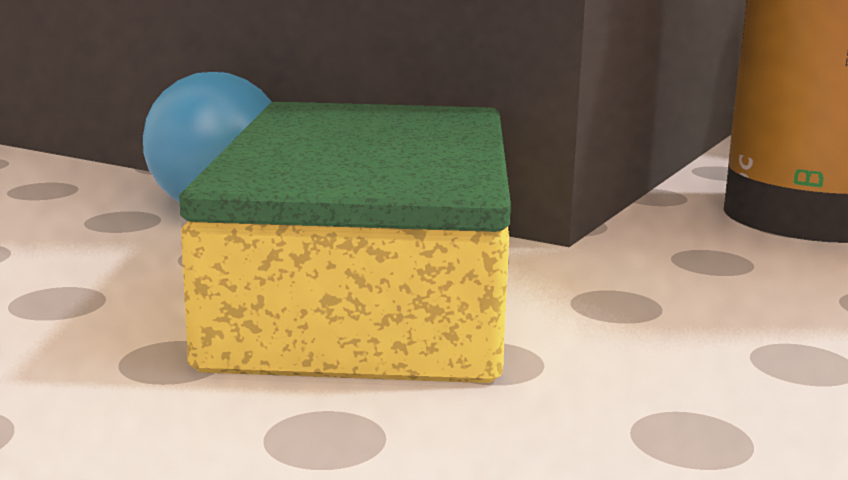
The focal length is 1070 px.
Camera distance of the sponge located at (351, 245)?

209 mm

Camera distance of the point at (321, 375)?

220 mm

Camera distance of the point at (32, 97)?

399 mm

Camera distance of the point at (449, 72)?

311 mm

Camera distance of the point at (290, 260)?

211 mm

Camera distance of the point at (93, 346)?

233 mm

